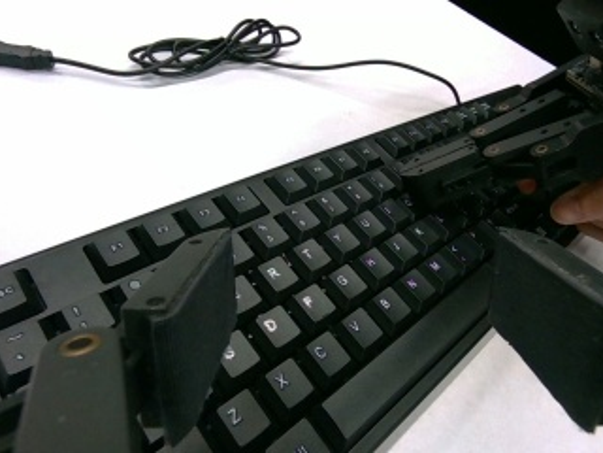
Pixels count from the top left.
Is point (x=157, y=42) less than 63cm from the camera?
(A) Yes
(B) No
A
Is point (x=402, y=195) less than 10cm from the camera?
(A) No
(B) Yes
A
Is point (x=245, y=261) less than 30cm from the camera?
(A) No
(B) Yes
B
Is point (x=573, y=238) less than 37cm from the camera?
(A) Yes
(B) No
A
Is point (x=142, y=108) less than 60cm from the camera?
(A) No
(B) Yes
B
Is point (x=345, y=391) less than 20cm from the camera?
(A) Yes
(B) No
A
